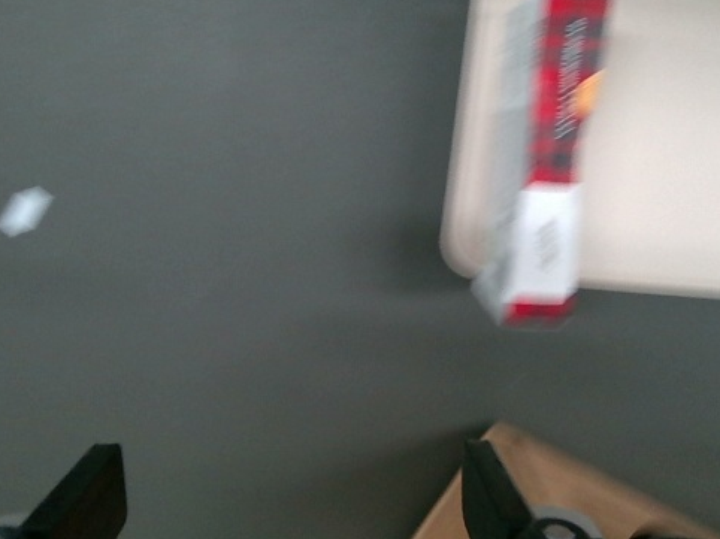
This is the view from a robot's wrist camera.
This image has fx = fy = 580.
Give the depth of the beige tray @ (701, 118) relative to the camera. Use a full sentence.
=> From the lens, the beige tray @ (701, 118) is about 46.3 centimeters away.
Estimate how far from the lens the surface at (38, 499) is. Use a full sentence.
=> Seen from the camera, the surface at (38, 499) lies at a depth of 55.2 centimeters.
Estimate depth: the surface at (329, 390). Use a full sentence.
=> Seen from the camera, the surface at (329, 390) lies at a depth of 52.4 centimeters.
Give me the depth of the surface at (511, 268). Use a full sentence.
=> From where the picture was taken, the surface at (511, 268) is about 39.2 centimeters away.
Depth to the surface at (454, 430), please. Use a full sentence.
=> The surface at (454, 430) appears at a camera distance of 53.8 centimeters.
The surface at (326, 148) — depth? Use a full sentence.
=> The distance between the lens and the surface at (326, 148) is 46.4 centimeters.
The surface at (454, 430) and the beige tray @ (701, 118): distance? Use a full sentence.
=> The surface at (454, 430) and the beige tray @ (701, 118) sit about 33.0 centimeters from each other.
